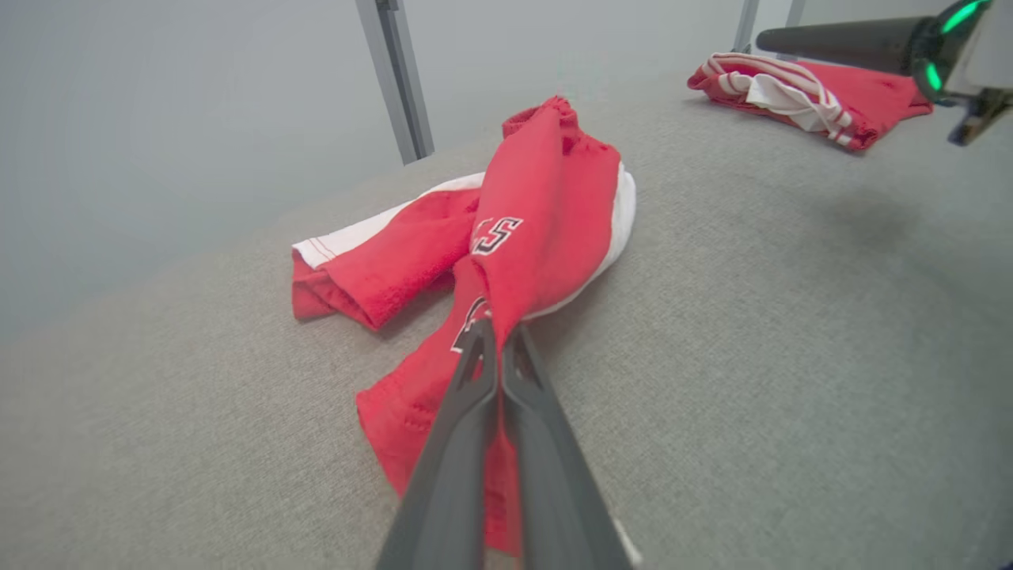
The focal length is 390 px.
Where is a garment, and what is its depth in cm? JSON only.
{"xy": [845, 104], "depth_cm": 31.8}
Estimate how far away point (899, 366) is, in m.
0.184
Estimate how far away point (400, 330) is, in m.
0.217
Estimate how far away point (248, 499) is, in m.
0.160
